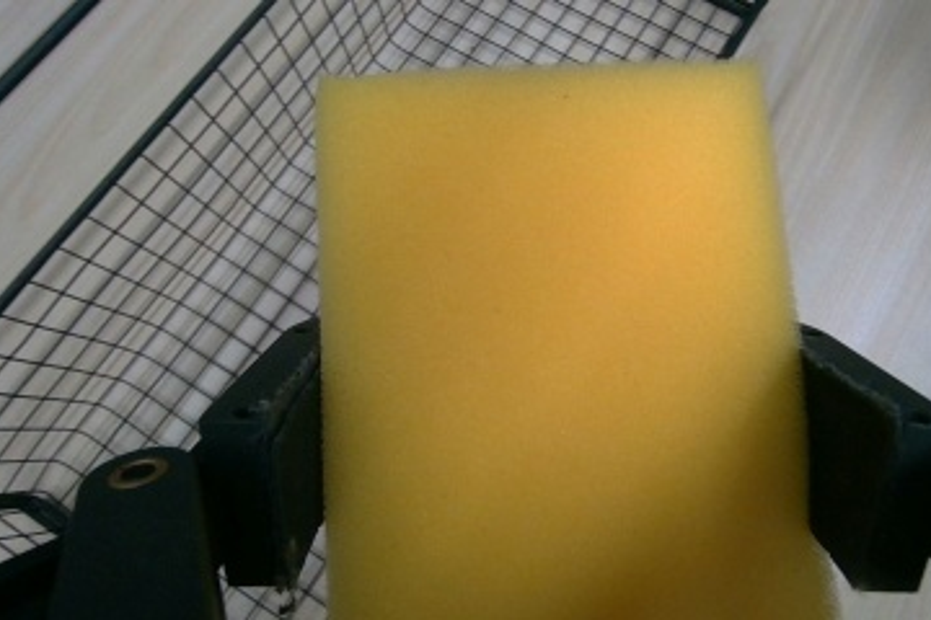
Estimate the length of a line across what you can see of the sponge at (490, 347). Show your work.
Physical span ~ 6.9 cm
Edges: (321, 351), (797, 340)
Apparent span = sqrt((797 - 321)**2 + (351 - 340)**2) = 476 px
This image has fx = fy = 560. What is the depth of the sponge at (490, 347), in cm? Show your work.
Depth = focal length * physical span / apparent span = 560 * 6.9 / 476 = 8.1 cm
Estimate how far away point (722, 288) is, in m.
0.08
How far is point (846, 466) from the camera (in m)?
0.07
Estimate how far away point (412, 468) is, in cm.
7.5
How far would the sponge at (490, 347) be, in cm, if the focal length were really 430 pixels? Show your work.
Depth = focal length * physical span / apparent span = 430 * 6.9 / 476 = 6.2 cm
